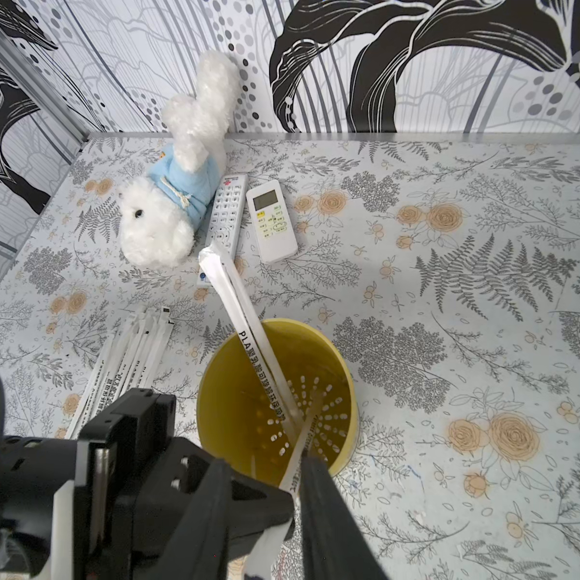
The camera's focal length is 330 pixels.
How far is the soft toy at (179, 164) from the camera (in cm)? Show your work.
Physical size ≈ 30.4 cm
Edges: (137, 265), (226, 57)
Size in the image = sqrt((226 - 137)^2 + (265 - 57)^2) = 226 px
Depth = focal length * physical size / size in the image = 330 * 30.4 / 226 = 44.4 cm
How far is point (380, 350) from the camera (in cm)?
36.7
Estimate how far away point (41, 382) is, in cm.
49.9
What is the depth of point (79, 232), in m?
0.61
